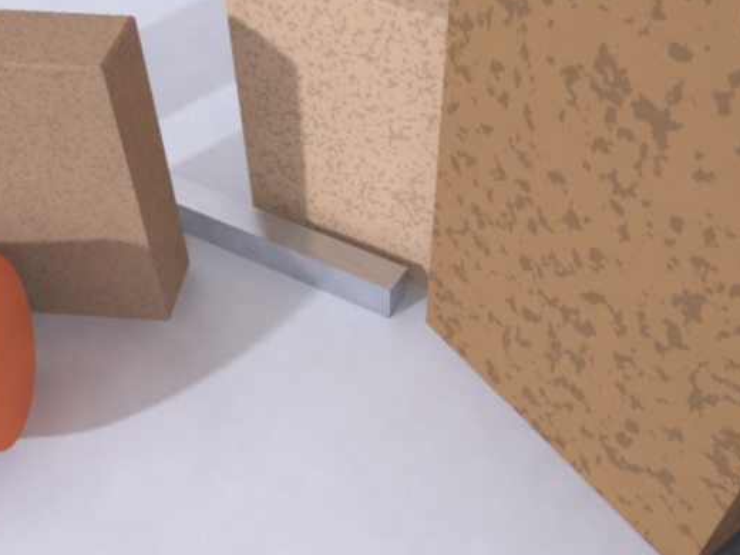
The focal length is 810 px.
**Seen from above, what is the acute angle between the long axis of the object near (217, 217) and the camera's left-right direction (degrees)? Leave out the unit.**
30

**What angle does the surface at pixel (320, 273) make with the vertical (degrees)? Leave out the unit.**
0

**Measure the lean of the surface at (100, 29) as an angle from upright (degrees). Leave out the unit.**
90

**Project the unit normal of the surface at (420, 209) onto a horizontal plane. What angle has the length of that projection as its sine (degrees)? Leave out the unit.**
90

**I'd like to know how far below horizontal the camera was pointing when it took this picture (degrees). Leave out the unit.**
45

